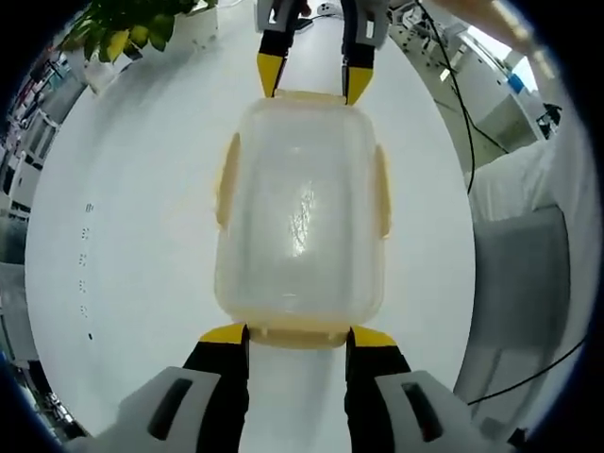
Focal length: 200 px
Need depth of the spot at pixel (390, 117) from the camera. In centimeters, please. 23.7
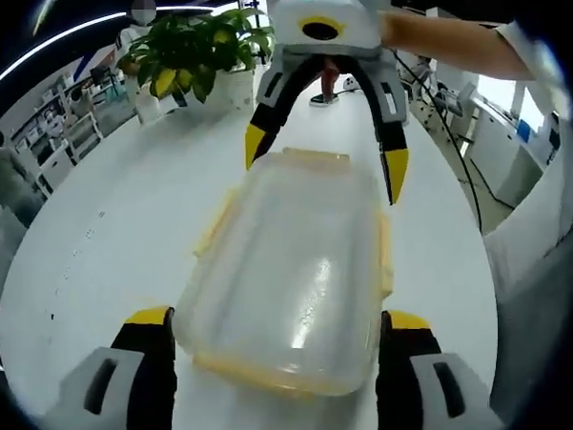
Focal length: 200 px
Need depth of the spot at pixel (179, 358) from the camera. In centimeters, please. 12.3
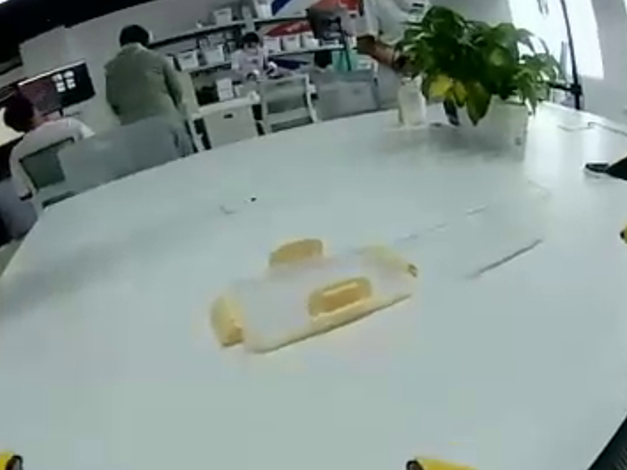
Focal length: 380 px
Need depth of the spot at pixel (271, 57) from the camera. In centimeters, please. 462.4
